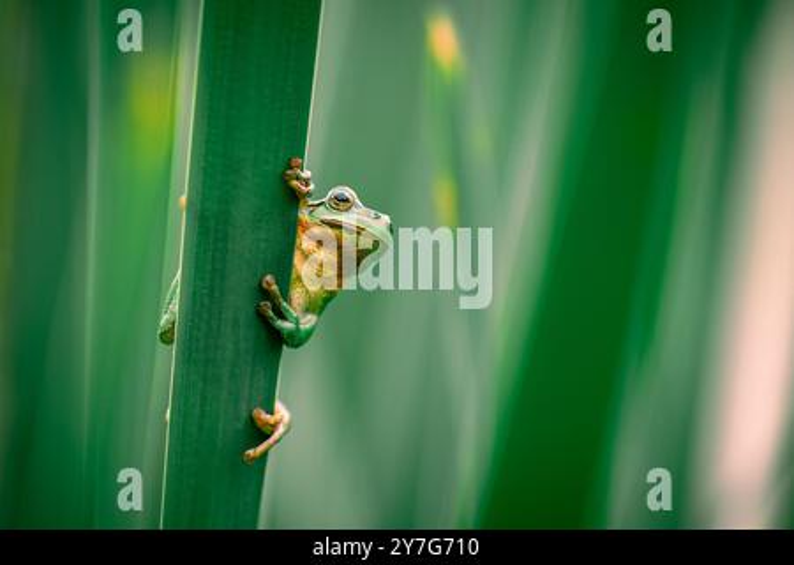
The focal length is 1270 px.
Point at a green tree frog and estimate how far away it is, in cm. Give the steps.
Pixel: (311, 274)
Endpoints: (244, 458), (350, 189)
Apparent size = sqrt((350 - 244)^2 + (458 - 189)^2) = 289 px
Real size: about 4.2 cm
Depth = focal length * real size / apparent size = 1270 * 4.2 / 289 = 18.5 cm
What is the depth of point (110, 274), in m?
0.212
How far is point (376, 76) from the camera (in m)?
0.233
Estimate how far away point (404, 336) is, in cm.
22.9
